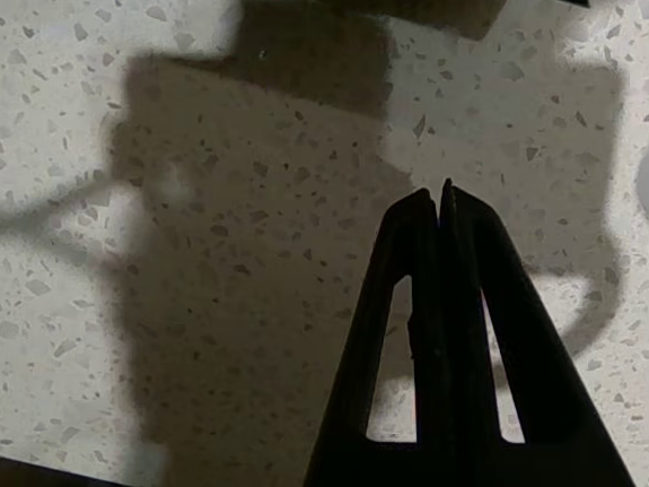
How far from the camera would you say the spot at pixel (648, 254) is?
18.9 centimeters.

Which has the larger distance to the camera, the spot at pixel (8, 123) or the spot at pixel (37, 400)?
The spot at pixel (37, 400).

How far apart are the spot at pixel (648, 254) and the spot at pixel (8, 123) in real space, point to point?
16.6 centimeters.

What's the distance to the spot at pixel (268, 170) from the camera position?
18.8 centimeters.

